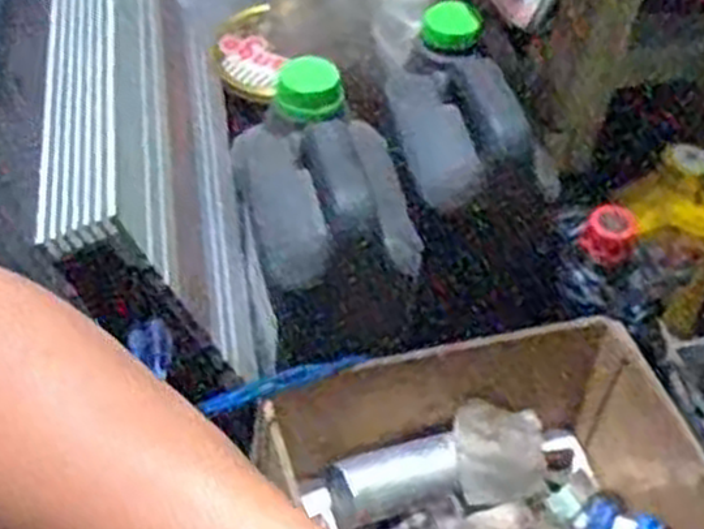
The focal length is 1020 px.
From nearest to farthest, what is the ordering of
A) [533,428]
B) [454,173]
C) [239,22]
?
[454,173] < [533,428] < [239,22]

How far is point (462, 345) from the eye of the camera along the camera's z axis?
0.78 meters

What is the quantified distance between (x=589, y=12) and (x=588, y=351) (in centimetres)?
25.1

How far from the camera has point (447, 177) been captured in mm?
765

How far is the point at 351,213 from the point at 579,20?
223 mm

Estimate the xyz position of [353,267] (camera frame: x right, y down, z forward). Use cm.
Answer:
(0.1, 0.2, 74.9)

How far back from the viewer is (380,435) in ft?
2.67

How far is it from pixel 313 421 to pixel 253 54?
45.7 centimetres

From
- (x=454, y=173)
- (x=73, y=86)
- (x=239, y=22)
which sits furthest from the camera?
(x=239, y=22)

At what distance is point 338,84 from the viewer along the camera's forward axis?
74.6 centimetres

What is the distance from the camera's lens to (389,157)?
2.631ft

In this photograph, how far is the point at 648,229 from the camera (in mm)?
899

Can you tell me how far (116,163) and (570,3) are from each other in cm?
33.8

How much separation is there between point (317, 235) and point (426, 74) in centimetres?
19.4

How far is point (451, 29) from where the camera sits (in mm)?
819

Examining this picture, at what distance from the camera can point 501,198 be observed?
768 millimetres

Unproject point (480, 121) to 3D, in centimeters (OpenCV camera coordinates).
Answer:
(9.3, -10.5, 76.3)

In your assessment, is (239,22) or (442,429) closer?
(442,429)

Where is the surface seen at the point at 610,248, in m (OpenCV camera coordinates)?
(0.199, -0.014, 0.825)

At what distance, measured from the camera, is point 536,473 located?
795 millimetres

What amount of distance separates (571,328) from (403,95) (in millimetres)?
226

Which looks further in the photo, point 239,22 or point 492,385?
point 239,22

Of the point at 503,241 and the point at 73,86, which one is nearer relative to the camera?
the point at 73,86
